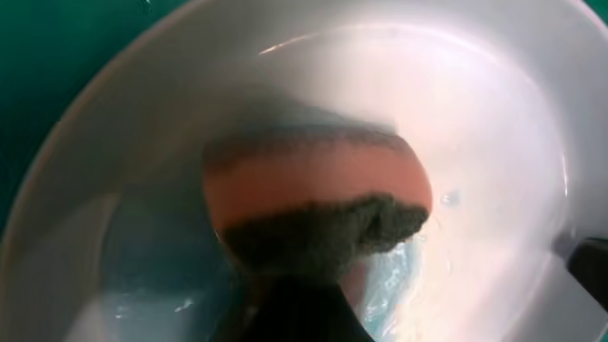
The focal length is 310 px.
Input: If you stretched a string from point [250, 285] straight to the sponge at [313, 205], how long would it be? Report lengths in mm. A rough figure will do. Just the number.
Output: 32
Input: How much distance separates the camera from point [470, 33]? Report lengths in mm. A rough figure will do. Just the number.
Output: 86
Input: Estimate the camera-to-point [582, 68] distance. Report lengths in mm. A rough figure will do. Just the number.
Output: 98
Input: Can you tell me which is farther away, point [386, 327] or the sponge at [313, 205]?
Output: point [386, 327]
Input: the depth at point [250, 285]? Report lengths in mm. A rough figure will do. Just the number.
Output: 91
